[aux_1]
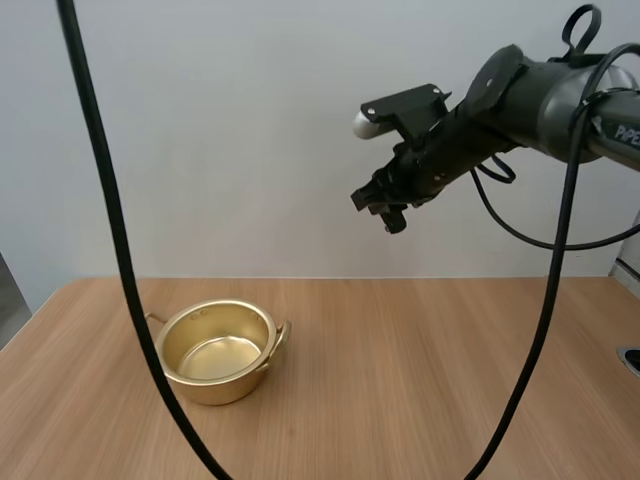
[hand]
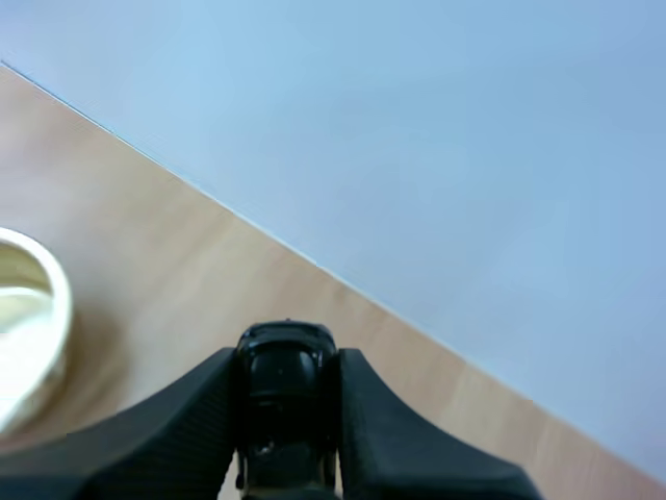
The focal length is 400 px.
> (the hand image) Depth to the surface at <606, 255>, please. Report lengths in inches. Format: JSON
{"answer_in": 8.8}
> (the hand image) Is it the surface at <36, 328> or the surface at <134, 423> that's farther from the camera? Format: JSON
{"answer": "surface at <36, 328>"}
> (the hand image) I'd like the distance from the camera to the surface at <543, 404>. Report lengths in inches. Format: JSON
{"answer_in": 13.4}
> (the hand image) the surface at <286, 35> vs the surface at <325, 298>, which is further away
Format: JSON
{"answer": "surface at <325, 298>"}
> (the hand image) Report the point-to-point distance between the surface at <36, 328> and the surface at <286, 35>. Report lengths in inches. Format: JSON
{"answer_in": 10.6}
